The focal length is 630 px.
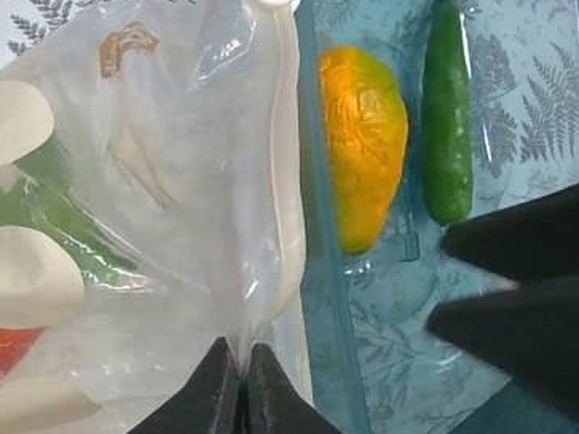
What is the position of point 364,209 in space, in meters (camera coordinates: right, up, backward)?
(0.038, 0.003, -0.327)

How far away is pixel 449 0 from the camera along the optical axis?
443 mm

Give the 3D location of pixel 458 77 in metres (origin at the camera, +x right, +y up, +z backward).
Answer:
(0.110, 0.090, -0.427)

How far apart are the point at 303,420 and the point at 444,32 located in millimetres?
384

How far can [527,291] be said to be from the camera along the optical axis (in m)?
0.197

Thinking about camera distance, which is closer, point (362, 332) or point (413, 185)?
point (362, 332)

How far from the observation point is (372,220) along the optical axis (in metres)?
0.334

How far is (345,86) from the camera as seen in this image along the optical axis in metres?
0.316

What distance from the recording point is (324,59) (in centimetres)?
32.9

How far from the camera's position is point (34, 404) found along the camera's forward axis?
187 millimetres

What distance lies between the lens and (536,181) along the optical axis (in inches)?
20.82

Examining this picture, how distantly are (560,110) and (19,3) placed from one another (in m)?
0.446

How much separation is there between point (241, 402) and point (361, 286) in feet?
0.966

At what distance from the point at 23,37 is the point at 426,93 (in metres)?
0.257

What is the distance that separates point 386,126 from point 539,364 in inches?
6.17

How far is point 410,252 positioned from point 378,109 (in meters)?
0.129

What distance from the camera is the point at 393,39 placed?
0.425 meters

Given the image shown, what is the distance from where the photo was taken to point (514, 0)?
1.690 feet

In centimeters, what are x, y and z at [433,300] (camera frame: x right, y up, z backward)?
(10.0, -5.9, -44.0)
